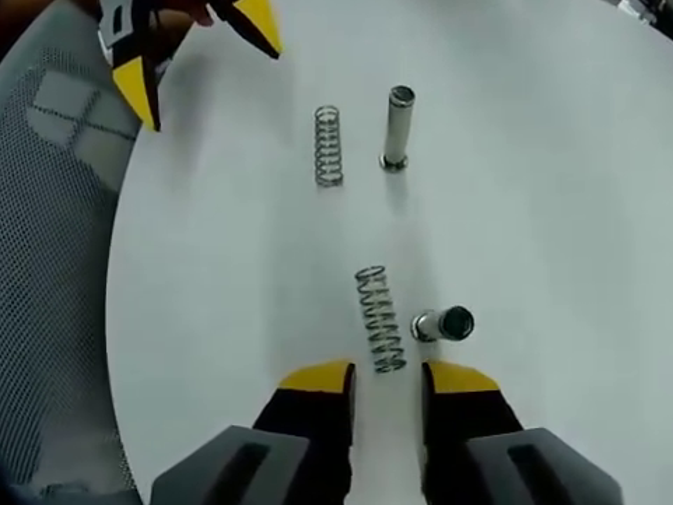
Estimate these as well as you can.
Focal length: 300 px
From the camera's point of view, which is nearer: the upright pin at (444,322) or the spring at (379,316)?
the upright pin
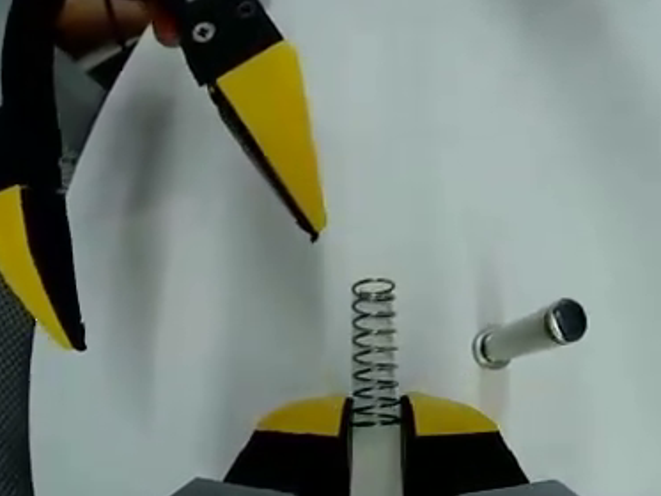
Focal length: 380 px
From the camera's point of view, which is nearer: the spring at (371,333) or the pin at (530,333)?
the pin
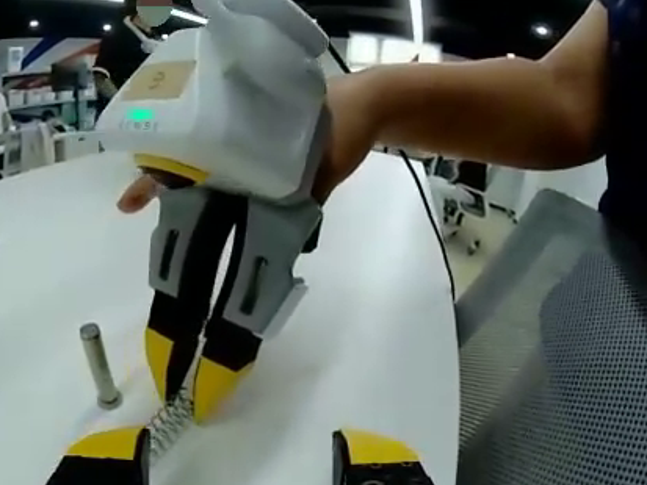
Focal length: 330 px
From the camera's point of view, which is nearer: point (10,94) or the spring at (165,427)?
the spring at (165,427)
